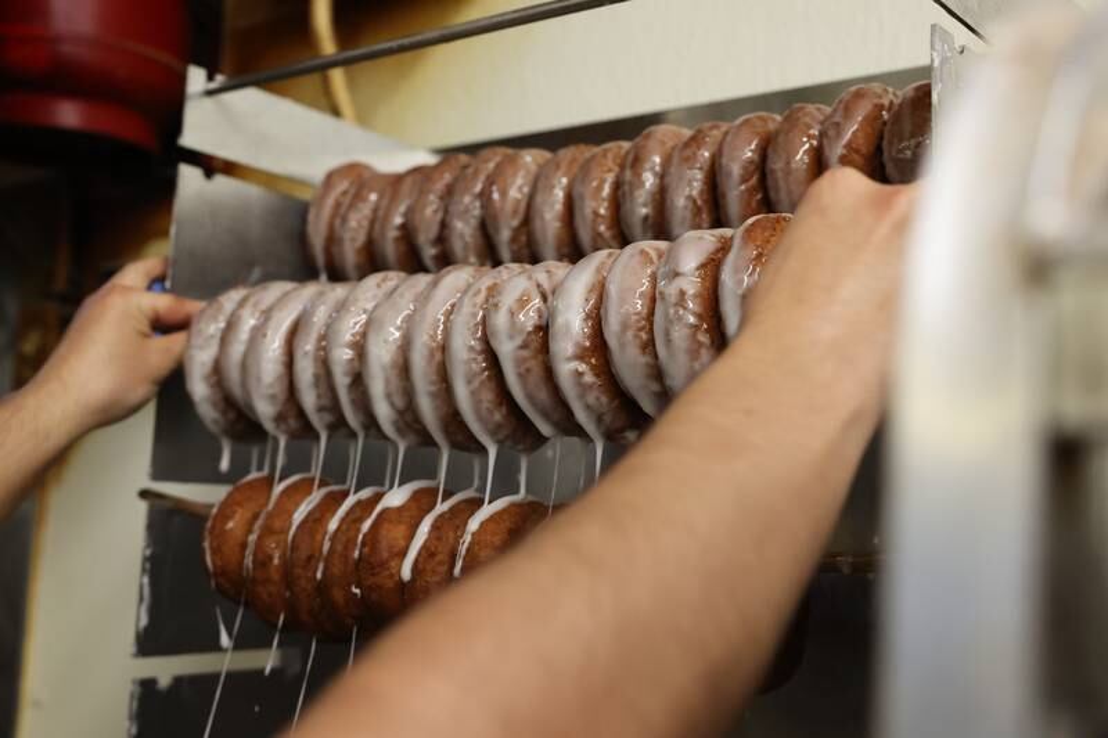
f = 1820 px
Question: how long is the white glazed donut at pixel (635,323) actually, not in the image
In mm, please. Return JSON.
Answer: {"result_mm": 80}

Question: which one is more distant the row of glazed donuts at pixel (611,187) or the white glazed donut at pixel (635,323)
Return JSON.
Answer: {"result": "row of glazed donuts"}

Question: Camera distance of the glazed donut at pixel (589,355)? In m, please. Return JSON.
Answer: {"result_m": 0.915}

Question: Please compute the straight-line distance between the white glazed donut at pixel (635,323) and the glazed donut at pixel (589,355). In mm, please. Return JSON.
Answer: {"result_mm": 36}

